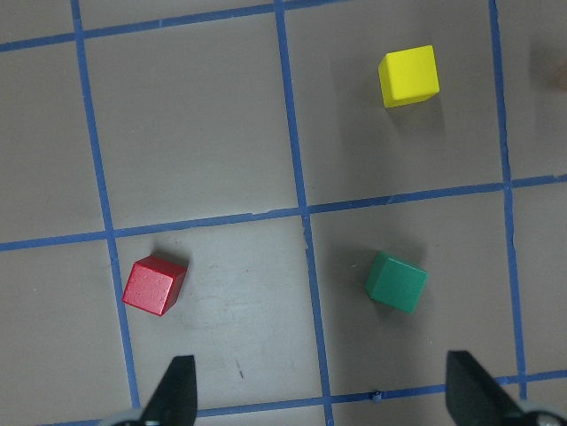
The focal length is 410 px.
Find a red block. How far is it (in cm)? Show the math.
Pixel: (152, 288)
Endpoints: (144, 310), (163, 259)
Apparent span = √((163 - 144)² + (310 - 259)²) = 54 px
Actual span ≈ 6.2 cm
Distance = focal length · actual span / apparent span = 410 · 6.2 / 54 = 47.1 cm
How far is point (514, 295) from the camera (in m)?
0.490
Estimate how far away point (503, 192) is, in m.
0.481
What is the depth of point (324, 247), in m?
0.492
